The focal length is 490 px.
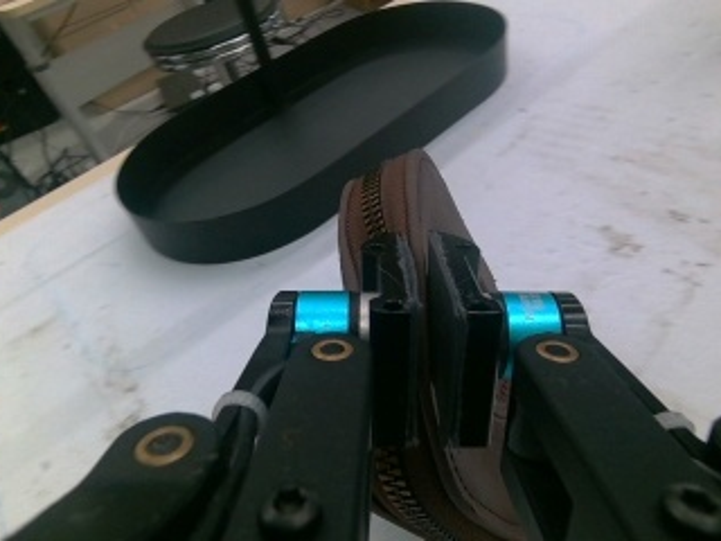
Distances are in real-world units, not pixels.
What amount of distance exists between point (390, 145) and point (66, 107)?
167.9cm

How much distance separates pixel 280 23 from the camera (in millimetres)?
1091

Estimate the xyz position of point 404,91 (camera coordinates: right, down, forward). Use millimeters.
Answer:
(32, -132, 360)

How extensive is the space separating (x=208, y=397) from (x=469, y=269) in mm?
150

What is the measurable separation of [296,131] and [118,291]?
0.533 ft

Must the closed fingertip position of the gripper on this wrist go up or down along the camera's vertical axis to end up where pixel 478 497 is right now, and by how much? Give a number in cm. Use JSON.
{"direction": "down", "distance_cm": 3.9}

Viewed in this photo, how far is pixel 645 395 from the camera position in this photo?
2.60 inches

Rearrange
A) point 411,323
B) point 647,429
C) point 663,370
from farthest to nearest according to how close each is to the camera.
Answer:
point 663,370, point 411,323, point 647,429

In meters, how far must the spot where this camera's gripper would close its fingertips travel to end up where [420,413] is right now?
0.028

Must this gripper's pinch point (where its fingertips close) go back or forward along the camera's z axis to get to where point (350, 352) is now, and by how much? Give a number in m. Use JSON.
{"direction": "back", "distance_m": 0.040}

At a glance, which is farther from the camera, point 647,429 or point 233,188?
point 233,188

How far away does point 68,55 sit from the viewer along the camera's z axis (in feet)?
5.188

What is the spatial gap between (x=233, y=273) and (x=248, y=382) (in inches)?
7.57

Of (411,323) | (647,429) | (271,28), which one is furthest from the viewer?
(271,28)

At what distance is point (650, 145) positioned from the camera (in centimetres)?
25.4

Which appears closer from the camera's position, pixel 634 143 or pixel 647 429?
pixel 647 429

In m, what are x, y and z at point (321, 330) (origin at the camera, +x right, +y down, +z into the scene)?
(-0.007, 0.010, 0.086)

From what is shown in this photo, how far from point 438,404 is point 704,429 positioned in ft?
0.369

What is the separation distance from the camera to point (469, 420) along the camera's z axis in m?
0.086

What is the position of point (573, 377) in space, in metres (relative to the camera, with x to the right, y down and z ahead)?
(0.030, 0.015, 0.067)

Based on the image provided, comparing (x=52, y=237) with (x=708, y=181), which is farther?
(x=52, y=237)

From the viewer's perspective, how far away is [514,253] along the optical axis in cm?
22.3

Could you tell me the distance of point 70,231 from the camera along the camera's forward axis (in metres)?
0.329

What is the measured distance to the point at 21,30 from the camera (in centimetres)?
149.2

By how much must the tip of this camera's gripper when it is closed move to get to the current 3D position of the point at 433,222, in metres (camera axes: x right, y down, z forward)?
(0.007, -0.020, 0.014)

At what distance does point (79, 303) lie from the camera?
0.271 metres

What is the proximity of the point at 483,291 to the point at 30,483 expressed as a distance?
20.6cm
